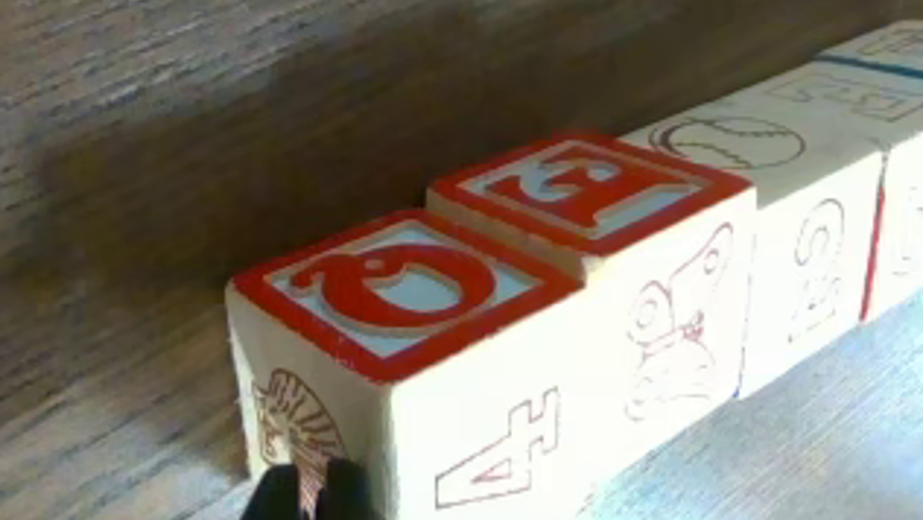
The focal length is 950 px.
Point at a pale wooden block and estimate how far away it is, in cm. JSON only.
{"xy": [816, 173], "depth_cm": 12.6}
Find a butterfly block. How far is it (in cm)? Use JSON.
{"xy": [632, 217], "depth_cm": 10.8}
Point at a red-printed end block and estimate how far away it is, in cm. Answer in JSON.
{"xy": [413, 287], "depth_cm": 10.2}
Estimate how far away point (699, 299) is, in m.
0.112
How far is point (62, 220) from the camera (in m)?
0.097
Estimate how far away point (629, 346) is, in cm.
10.6
